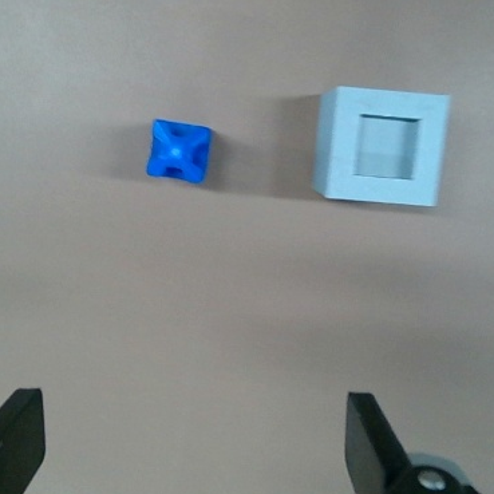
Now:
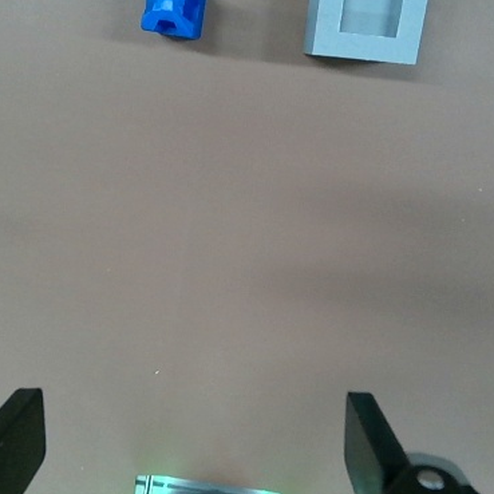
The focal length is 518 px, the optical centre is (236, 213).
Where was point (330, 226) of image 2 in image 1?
[345, 366]
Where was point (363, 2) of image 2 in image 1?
[375, 143]
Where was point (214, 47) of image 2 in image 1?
[221, 183]
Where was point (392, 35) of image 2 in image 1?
[408, 177]
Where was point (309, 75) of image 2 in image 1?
[320, 209]
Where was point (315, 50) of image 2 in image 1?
[329, 193]
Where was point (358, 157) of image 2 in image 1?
[373, 292]
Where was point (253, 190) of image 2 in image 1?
[262, 330]
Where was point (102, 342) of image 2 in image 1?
out of view
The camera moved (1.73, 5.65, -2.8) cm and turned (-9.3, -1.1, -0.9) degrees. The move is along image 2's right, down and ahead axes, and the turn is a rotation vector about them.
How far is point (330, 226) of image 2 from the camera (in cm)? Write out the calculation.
In image 1: (345, 366)
Lens distortion: small
Corrected for the turn = (345, 366) rotated by (9.3, 1.1, 0.9) degrees = (350, 280)
Parallax in y = 280 - 226 = 54 px
Pixels from centre = 280 - 213 = 67 px
Depth = (focal length * move down - pixels from centre * move ahead) / parallax = (518 * 5.65 - 67 * (-2.8)) / 54 = (2926.7 - (-187.6)) / 54 = 3114.3 / 54 = 57.7 cm
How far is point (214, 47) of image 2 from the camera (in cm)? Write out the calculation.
In image 1: (221, 183)
Lens distortion: small
Corrected for the turn = (221, 183) rotated by (9.3, 1.1, 0.9) degrees = (232, 97)
Parallax in y = 97 - 47 = 50 px
Pixels from centre = 97 - 213 = -116 px
Depth = (focal length * move down - pixels from centre * move ahead) / parallax = (518 * 5.65 - (-116) * (-2.8)) / 50 = (2926.7 - 324.8) / 50 = 2601.9 / 50 = 52.0 cm
